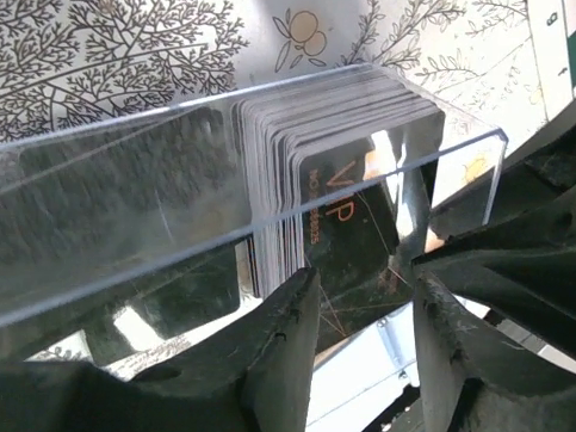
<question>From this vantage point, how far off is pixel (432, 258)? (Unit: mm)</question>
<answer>166 mm.</answer>
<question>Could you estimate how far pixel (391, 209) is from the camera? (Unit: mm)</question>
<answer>168 mm.</answer>
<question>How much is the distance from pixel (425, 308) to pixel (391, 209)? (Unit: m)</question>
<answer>0.061 m.</answer>
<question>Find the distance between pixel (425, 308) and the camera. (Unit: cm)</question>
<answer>11.1 cm.</answer>
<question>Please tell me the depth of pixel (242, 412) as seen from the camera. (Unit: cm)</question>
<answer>6.2 cm.</answer>
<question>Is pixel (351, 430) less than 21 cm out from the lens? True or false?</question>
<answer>False.</answer>
